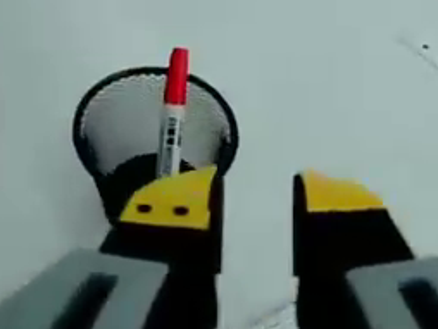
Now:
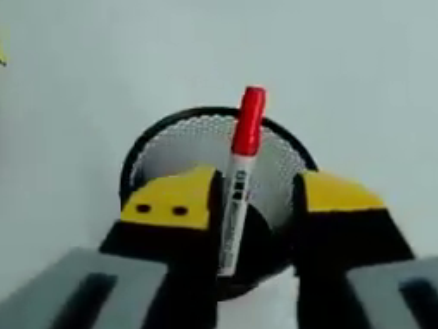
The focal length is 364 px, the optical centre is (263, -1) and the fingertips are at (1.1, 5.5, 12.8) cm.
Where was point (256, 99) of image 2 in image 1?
[180, 57]
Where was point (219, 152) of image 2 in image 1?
[157, 109]
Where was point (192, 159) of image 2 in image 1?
[135, 120]
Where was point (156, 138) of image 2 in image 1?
[97, 97]
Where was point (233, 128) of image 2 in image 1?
[164, 85]
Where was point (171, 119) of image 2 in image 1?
[109, 79]
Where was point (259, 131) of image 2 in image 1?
[188, 87]
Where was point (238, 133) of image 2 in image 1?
[168, 88]
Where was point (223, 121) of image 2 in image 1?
[158, 80]
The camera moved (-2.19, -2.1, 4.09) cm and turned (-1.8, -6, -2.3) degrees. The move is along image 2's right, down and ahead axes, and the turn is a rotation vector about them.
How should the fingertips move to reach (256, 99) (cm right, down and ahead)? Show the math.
Match in image 1: (180, 57)
Lens distortion: small
Corrected for the turn = (180, 57) rotated by (1.8, 6, 2.3) degrees = (218, 42)
Parallax in y = 42 − 99 = -57 px
Pixels from centre = 42 − (-1) = 43 px
Depth = (focal length × move down − pixels from centre × move ahead) / parallax = (364 × (-2.1) − 43 × 4.09) / (-57) = (-764.4 − 175.87) / (-57) = -940.27 / (-57) = 16.5 cm
Right of the camera ≈ -0.4 cm
Down from the camera ≈ 4.7 cm
Offset = (right, down, depth) − fingertips = (-0.4, 4.7, 16.5) − (1.1, 5.5, 12.8) = (-1.5, -0.8, 3.7) cm
Between the fingers? no
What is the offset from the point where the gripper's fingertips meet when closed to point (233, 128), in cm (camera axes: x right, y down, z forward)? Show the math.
Match in image 1: (164, 85)
Lens distortion: small
Corrected for the turn = (164, 85) rotated by (1.8, 6, 2.3) degrees = (201, 68)
Parallax in y = 68 − 128 = -60 px
Pixels from centre = 68 − (-1) = 69 px
Depth = (focal length × move down − pixels from centre × move ahead) / parallax = (364 × (-2.1) − 69 × 4.09) / (-60) = (-764.4 − 282.21) / (-60) = -1046.61 / (-60) = 17.4 cm
Right of the camera ≈ -1.5 cm
Down from the camera ≈ 6.5 cm
Offset = (right, down, depth) − fingertips = (-1.5, 6.5, 17.4) − (1.1, 5.5, 12.8) = (-2.6, 1.0, 4.6) cm
Between the fingers? no
